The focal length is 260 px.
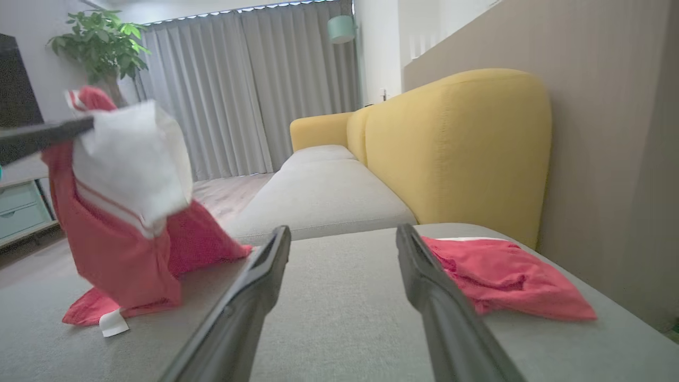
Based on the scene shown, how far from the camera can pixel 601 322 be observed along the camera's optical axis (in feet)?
0.85

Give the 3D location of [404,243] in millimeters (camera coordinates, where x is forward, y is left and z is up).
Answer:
(97, -24, -12)

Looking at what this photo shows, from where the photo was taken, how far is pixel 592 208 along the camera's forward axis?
0.56 meters

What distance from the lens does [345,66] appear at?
3497 mm

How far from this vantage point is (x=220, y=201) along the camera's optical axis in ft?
8.13

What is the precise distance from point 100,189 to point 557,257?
2.981 ft

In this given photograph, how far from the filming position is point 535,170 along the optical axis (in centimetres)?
63.4

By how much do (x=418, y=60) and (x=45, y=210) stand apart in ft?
9.04

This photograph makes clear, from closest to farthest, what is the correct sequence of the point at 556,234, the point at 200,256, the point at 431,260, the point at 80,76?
the point at 431,260 < the point at 200,256 < the point at 556,234 < the point at 80,76

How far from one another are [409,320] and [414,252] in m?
0.22

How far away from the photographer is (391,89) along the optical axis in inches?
81.41

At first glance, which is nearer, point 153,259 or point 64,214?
point 64,214

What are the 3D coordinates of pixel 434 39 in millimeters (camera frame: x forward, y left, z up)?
(1671, -619, 1121)

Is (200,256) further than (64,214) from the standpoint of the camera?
Yes

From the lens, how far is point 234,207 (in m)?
2.20

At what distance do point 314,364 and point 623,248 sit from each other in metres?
0.67

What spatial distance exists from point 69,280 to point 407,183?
0.83 m

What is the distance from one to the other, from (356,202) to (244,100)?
3395 mm

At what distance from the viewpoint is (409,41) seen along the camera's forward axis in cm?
168.4

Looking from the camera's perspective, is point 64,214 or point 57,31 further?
point 57,31

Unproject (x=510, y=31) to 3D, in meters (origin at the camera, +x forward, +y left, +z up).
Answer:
(0.742, -0.501, 0.531)

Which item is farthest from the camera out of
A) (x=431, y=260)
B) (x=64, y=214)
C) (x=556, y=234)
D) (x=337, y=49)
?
(x=337, y=49)

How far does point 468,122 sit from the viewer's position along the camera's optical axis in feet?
1.95
